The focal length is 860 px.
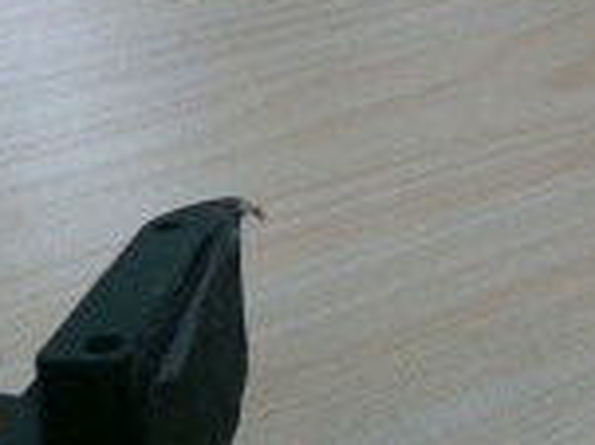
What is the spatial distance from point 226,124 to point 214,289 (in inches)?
4.78

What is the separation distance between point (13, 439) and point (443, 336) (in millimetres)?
101

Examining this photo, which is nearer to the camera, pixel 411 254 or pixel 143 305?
pixel 143 305

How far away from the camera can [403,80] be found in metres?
0.218

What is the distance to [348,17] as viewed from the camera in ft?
0.795

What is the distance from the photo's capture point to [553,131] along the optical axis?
20.0 cm

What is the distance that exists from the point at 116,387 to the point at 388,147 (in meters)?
0.136

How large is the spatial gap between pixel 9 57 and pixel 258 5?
68 mm

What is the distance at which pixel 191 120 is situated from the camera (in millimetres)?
209

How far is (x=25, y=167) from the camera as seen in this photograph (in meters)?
0.199

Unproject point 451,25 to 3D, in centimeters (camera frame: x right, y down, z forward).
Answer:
(4.4, -5.6, 23.8)

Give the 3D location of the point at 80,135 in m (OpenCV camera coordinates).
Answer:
(-0.049, -0.020, 0.206)

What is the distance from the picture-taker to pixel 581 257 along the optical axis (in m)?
0.169

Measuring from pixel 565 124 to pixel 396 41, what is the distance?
0.182 ft

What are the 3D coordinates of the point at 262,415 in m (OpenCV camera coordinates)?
(-0.005, 0.032, 0.147)

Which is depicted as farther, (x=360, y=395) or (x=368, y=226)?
(x=368, y=226)

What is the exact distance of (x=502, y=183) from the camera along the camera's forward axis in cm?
18.7

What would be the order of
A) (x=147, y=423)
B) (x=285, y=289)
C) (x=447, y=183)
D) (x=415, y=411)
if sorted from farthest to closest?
(x=447, y=183), (x=285, y=289), (x=415, y=411), (x=147, y=423)

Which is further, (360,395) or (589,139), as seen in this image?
(589,139)

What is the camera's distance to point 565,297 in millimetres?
162

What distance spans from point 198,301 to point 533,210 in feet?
0.370

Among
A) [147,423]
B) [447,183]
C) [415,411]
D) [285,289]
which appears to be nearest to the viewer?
[147,423]

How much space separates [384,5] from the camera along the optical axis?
247mm
